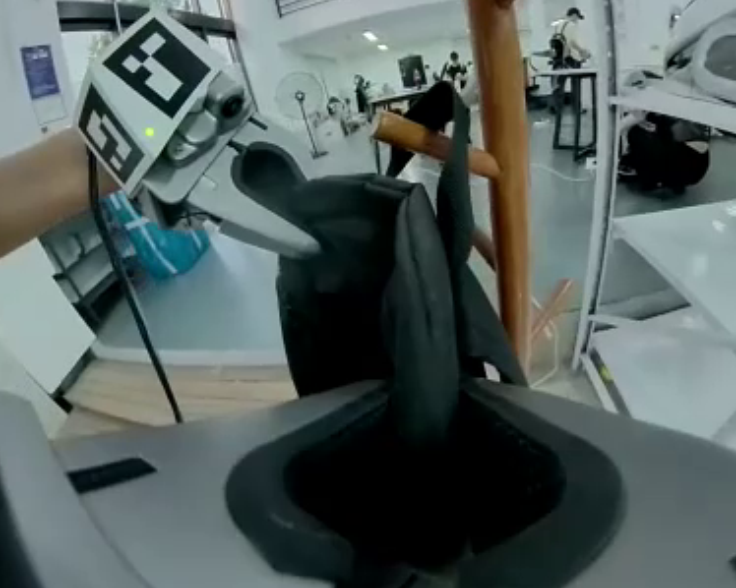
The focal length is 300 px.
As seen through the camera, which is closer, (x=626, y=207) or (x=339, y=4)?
(x=626, y=207)

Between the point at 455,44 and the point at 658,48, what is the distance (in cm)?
308.9

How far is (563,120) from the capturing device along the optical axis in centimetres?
219.4

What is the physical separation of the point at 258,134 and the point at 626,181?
2.289 m

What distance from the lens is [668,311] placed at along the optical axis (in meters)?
0.827

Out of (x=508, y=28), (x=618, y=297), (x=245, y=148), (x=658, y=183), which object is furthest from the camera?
(x=658, y=183)

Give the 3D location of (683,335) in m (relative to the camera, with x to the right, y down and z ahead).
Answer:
(1.135, 0.224, 0.736)

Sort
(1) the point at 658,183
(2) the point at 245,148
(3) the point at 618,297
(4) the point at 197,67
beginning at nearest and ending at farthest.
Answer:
(4) the point at 197,67
(2) the point at 245,148
(3) the point at 618,297
(1) the point at 658,183

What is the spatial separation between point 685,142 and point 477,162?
201.8cm

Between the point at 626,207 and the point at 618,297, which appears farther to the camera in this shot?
the point at 626,207

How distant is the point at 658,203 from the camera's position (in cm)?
118.6

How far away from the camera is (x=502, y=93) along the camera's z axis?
0.471 feet

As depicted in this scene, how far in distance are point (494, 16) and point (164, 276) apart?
272.8 cm

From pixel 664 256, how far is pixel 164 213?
875 mm

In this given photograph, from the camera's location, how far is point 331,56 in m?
4.060

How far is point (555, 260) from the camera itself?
1.150 metres

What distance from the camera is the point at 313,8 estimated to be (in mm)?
3695

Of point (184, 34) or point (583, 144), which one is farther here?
point (583, 144)

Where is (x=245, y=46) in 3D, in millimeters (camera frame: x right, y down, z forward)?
(-2399, -4139, 4044)

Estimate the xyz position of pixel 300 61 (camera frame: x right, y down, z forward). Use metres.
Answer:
(-1.355, -3.863, 4.166)

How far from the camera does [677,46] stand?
230mm

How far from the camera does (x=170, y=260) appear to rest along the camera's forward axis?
2.140 meters
